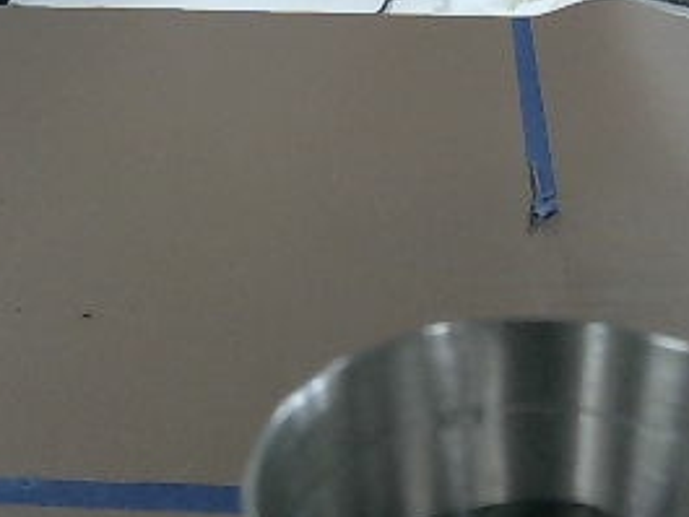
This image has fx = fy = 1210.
Tell me how far into the scene pixel 568,164 sits, measured from the camera. Round it.
Somewhere near 19 in.
What's the additional depth of pixel 653,235 compared with pixel 32,378? Round it.
3 in more distance.
Depth estimate for pixel 352,138, please. Round it.
20 in.
Taking depth into account, what's the distance between pixel 653,235 and pixel 352,138? Round it.
About 6 in apart.
How far does pixel 113,1 lie from the point of view of this shot? Round it.
About 41 in from the camera.
Depth to pixel 633,164, please. Round it.
About 19 in from the camera.
How far does pixel 633,164 sit from pixel 568,164? Round it.
It's about 1 in.
Find the distance between pixel 518,263 and the camera. Round it.
Approximately 16 in.
